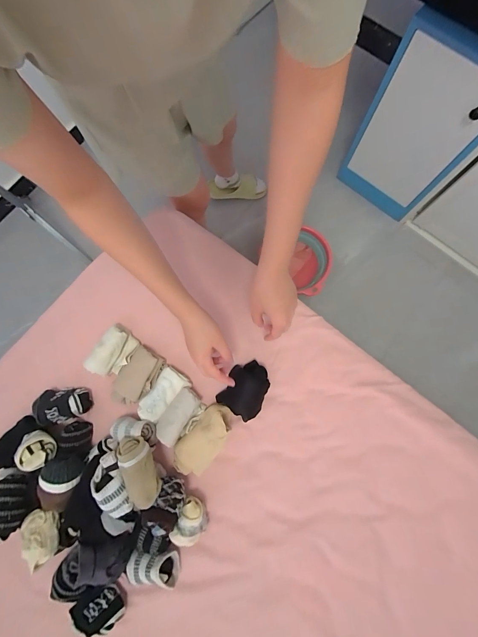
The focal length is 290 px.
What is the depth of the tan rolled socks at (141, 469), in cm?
46.9
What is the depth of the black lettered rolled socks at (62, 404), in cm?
54.4
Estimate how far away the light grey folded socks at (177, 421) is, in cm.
52.7
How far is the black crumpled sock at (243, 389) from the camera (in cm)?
56.2
